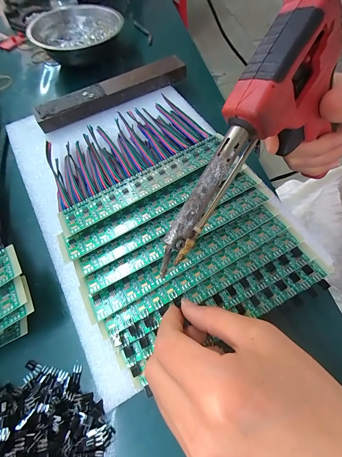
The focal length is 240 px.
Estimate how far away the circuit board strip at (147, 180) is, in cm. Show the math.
Edge pixels: (61, 226), (215, 148)
True size: about 15.0 cm
Size in the image = sqrt((215 - 61)^2 + (226 - 148)^2) = 173 px
Depth = focal length * true size / size in the image = 240 * 15.0 / 173 = 20.8 cm
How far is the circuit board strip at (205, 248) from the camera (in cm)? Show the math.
Edge pixels: (94, 310), (267, 207)
True size: about 15.5 cm
Size in the image = sqrt((267 - 94)^2 + (310 - 207)^2) = 201 px
Depth = focal length * true size / size in the image = 240 * 15.5 / 201 = 18.5 cm
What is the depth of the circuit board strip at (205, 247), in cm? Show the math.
Edge pixels: (95, 315), (263, 209)
True size: about 15.1 cm
Size in the image = sqrt((263 - 95)^2 + (315 - 209)^2) = 199 px
Depth = focal length * true size / size in the image = 240 * 15.1 / 199 = 18.2 cm
